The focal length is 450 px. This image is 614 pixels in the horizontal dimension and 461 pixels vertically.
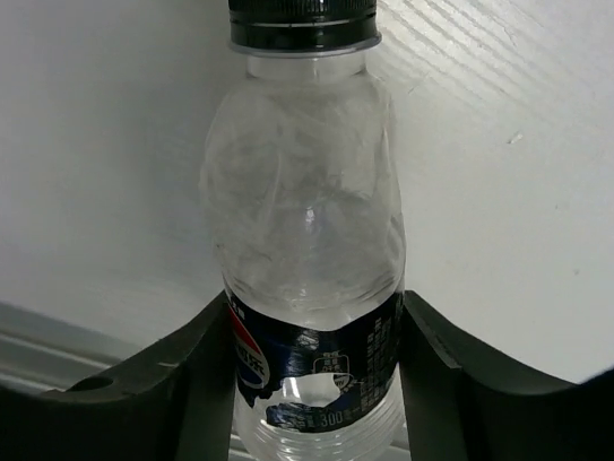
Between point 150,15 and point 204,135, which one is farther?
point 204,135

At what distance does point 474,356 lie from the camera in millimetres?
86

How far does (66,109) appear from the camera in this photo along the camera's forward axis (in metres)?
0.145

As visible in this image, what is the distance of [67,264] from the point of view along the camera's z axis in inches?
7.03

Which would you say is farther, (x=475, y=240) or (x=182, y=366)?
(x=475, y=240)

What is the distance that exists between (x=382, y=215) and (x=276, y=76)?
0.042 m

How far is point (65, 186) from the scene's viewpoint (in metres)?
0.160

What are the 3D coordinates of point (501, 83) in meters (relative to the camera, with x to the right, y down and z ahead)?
(0.065, -0.049, 0.145)

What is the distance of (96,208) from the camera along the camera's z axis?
0.543 ft

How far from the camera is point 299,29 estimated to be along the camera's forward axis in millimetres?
89

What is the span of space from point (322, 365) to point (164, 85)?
0.099 m

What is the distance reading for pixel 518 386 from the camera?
6.5cm

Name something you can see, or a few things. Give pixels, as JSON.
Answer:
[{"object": "clear plastic bottle", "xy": [310, 237]}]

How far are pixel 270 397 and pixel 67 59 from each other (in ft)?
0.384

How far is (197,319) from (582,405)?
0.301 ft

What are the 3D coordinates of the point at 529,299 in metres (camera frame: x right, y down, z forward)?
(0.102, 0.032, 0.198)

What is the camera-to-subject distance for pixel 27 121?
14.7 cm

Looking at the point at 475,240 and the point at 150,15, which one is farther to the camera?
the point at 475,240
